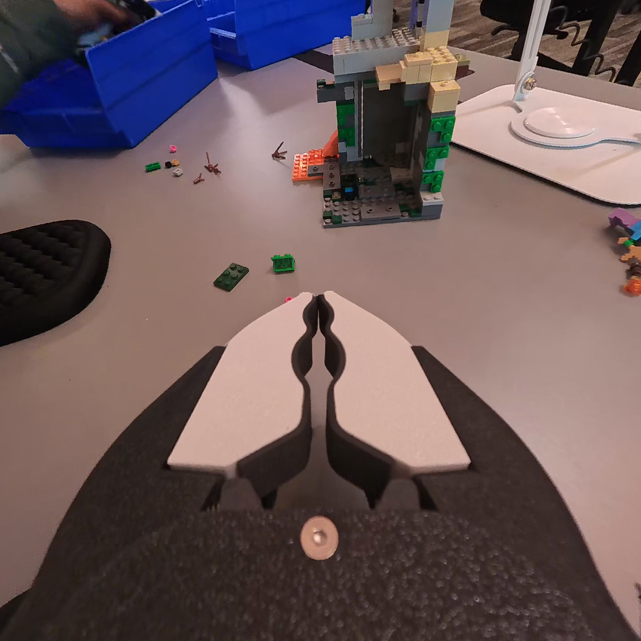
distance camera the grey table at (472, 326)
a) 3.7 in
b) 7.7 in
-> b
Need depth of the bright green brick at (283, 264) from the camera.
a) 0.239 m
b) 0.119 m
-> a
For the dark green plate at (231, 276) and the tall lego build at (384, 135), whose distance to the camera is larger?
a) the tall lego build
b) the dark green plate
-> a
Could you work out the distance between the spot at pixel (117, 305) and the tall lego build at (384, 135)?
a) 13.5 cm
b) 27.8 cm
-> b
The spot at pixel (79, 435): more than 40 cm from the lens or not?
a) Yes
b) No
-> b
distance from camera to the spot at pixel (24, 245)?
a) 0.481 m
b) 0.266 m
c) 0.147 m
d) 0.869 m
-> b
